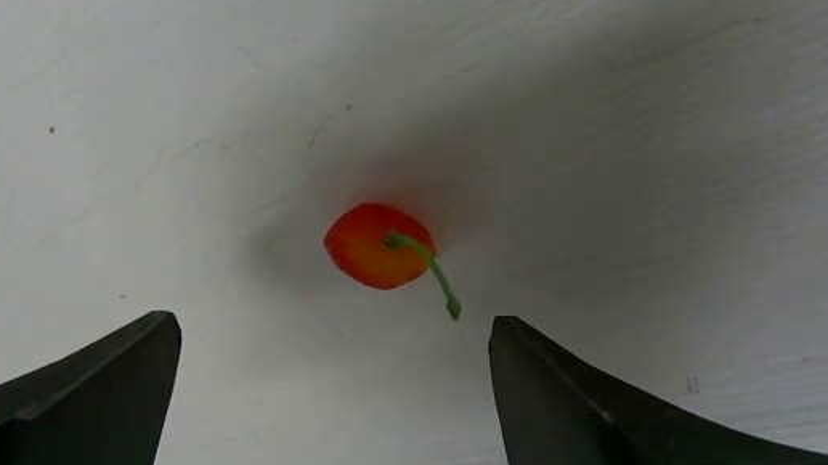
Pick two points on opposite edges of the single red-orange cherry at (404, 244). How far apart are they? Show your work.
Physical size ≈ 1.8 cm
Opposite edges: (387, 288), (415, 217)
Size in pixels = √((415 − 387)² + (288 − 217)²) = 76 px
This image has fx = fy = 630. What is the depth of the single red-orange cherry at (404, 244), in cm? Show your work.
Depth = focal length × physical size / size in pixels = 630 × 1.8 / 76 = 14.9 cm
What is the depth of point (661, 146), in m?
0.126
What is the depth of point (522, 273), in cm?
15.6
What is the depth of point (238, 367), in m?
0.215
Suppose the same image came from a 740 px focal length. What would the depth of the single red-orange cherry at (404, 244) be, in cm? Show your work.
Depth = focal length × physical size / size in pixels = 740 × 1.8 / 76 = 17.5 cm
